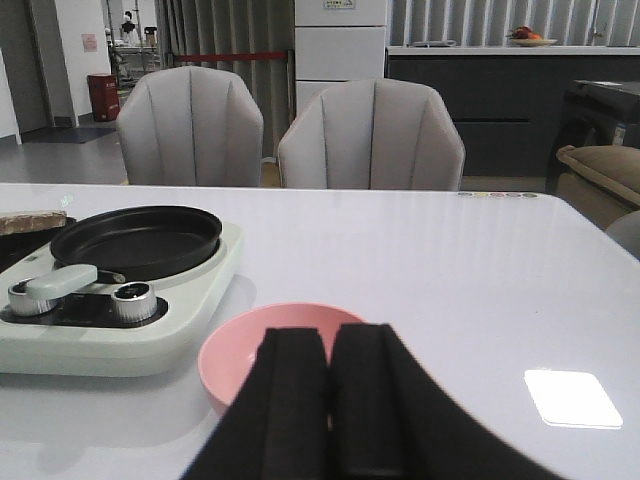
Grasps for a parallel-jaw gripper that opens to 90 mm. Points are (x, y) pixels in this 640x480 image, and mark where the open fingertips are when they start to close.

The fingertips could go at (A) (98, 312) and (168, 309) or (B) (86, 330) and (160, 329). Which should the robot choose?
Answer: A

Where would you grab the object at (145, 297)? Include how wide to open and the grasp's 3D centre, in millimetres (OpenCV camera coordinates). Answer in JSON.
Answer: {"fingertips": [[97, 315], [170, 301]], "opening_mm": 55, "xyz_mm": [-145, 63, 393]}

